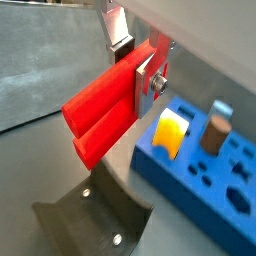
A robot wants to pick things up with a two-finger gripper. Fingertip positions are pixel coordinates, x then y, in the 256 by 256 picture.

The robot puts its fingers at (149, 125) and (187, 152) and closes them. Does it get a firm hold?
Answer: Yes

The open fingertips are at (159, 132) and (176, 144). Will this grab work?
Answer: No

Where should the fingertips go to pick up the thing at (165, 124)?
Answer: [[149, 125], [188, 148]]

